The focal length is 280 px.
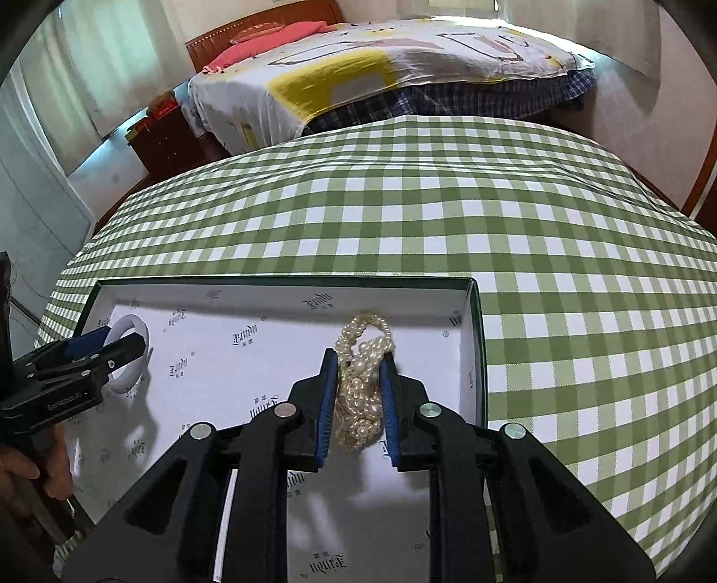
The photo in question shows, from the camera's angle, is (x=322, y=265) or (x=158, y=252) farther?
(x=158, y=252)

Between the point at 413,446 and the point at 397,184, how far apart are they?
0.604 ft

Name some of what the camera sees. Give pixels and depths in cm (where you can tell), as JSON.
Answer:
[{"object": "bangle", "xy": [138, 326]}, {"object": "bundled pearl necklace", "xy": [362, 381]}, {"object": "box", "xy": [475, 341], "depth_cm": 10.4}]

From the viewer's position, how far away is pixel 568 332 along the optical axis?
0.122 meters

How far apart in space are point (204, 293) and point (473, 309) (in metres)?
0.155

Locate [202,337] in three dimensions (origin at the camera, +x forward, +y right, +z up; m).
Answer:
(0.165, -0.106, -0.032)

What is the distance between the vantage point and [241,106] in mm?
448

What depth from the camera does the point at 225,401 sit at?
138mm

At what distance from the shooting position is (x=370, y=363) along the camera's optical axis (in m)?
0.111

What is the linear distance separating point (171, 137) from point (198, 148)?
24.2 cm

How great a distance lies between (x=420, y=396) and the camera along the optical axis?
8.6 cm

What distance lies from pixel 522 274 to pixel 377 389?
0.112 metres

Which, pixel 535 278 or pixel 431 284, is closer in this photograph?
pixel 431 284

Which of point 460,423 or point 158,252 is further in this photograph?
point 158,252

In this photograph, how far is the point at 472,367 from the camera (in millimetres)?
104

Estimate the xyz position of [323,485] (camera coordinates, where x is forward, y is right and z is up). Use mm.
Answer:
(106, -16, -93)

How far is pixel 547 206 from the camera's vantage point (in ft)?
0.545

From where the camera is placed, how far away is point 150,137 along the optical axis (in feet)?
4.281
